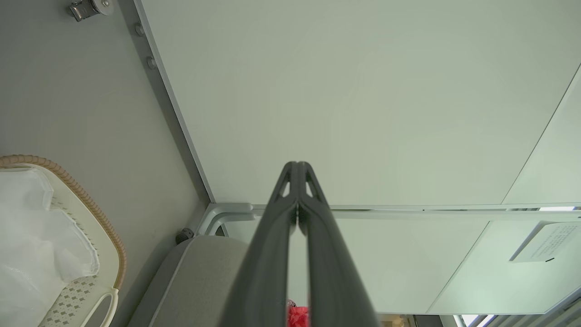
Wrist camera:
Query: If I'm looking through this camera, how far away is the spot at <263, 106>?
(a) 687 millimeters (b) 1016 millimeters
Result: (a) 687 millimeters
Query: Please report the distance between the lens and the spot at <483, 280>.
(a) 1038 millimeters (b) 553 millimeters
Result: (a) 1038 millimeters
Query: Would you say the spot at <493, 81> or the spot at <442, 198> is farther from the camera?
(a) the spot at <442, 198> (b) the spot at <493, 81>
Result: (a) the spot at <442, 198>
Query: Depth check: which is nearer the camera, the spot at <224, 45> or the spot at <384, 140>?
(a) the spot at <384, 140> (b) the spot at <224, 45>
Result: (b) the spot at <224, 45>
